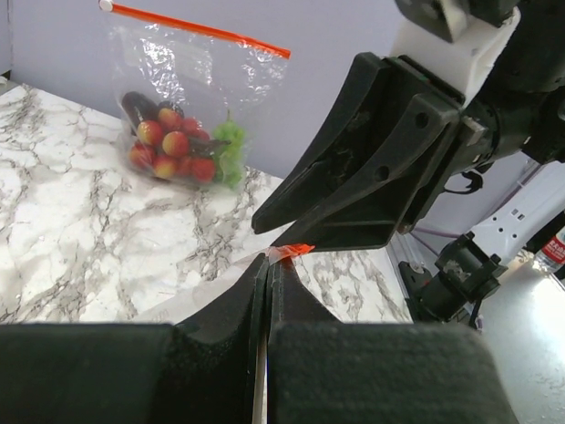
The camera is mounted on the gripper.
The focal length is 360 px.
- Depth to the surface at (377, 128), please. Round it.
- Maybe 8in.
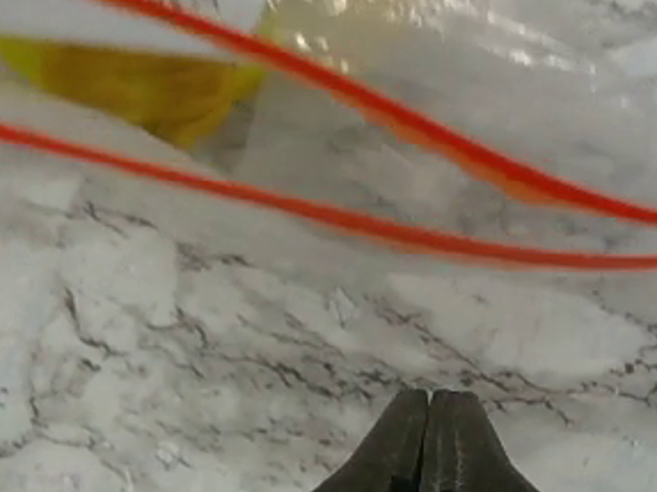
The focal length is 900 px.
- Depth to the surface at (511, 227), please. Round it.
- Maybe 10in.
